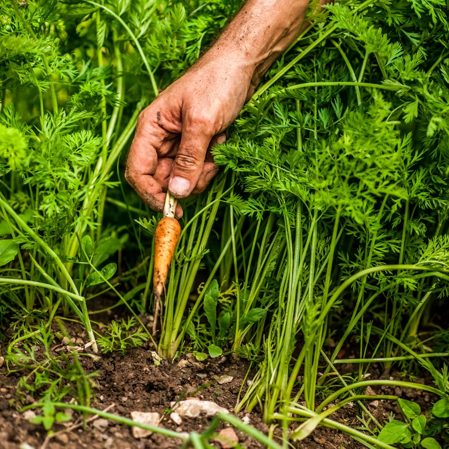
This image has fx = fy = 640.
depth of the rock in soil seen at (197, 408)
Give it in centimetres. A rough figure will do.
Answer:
53 cm
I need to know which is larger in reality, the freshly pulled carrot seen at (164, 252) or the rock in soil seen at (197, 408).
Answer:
The freshly pulled carrot
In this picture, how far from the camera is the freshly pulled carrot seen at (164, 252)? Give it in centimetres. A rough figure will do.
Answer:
59 cm
